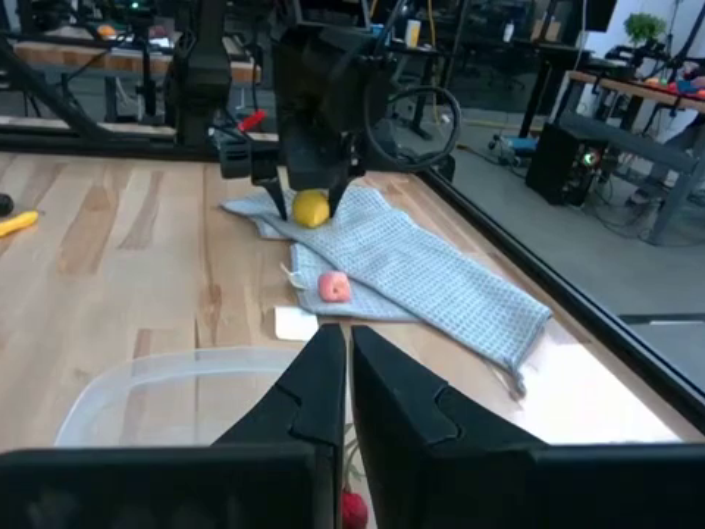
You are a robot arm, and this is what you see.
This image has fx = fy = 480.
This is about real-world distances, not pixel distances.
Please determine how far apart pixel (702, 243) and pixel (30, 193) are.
3993mm
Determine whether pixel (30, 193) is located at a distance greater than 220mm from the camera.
yes
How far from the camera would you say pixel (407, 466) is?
65mm
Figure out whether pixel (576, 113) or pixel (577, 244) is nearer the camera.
pixel (577, 244)
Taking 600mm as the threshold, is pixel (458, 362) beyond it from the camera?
no
